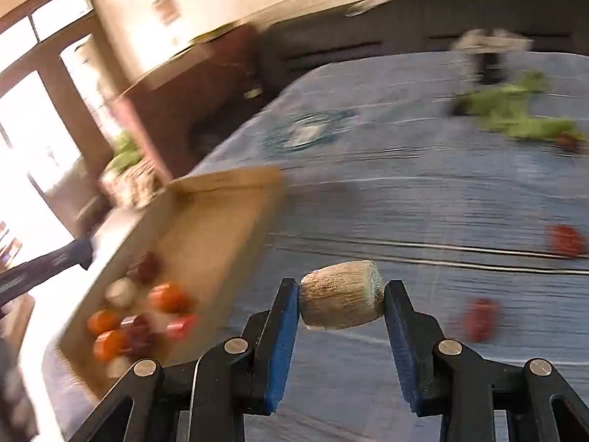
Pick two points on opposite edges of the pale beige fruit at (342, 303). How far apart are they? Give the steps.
Physical size ≈ 2.6 cm
Edges: (336, 263), (347, 328)
Size in the image = sqrt((347 - 336)^2 + (328 - 263)^2) = 66 px
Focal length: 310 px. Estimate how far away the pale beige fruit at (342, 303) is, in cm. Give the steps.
Depth = focal length * physical size / size in the image = 310 * 2.6 / 66 = 12.2 cm
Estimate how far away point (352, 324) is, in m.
0.117
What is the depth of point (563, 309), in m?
0.162
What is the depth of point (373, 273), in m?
0.119
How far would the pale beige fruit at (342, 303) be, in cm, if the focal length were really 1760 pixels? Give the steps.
Depth = focal length * physical size / size in the image = 1760 * 2.6 / 66 = 69.3 cm
